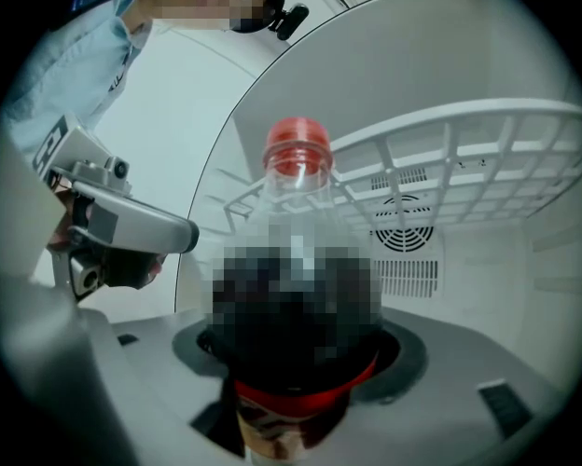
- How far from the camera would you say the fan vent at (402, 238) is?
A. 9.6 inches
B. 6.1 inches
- B
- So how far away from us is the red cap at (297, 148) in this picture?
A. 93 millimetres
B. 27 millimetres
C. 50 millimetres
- A
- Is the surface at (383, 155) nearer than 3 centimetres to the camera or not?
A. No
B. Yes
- A
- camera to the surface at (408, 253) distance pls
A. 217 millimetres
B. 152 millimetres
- B
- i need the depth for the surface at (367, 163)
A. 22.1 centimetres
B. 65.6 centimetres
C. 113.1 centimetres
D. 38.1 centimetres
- A
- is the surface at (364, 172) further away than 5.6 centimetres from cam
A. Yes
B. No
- A
